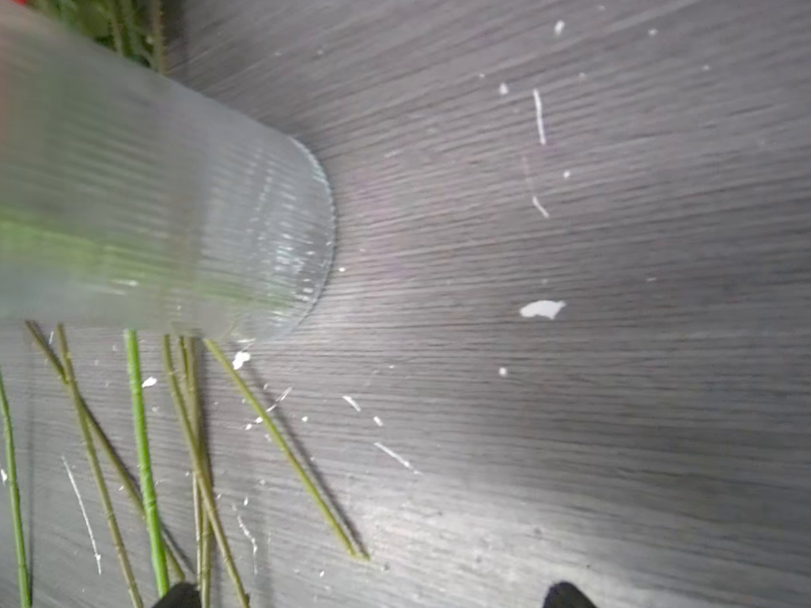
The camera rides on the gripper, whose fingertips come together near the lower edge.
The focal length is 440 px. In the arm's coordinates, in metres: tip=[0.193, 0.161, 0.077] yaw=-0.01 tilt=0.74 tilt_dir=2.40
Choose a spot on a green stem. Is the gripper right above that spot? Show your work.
Green stem: pixel (8, 436)
Where the gripper would land: (485, 509)
Error right in the picture: about -0.345 m
Error up in the picture: about -0.004 m
Picture right, in the arm's axes = (cos(yaw), sin(yaw)) = (cos(-0.01), sin(-0.01)) = (1.000, -0.010)
Picture up, in the arm's axes = (-sin(yaw), cos(yaw)) = (0.010, 1.000)
Move = error right * picture right + error up * picture up = -0.345 * (1.000, -0.010) + (-0.004) * (0.010, 1.000) = (-0.345, -0.001) m
New position = tip + move = (0.193, 0.161) + (-0.345, -0.001) = (-0.152, 0.160) m
Distance to move = sqrt((-0.345)^2 + (-0.001)^2) = 0.345 m
Lined up (within 0.02 m)? 0.345 >= 0.02, so no
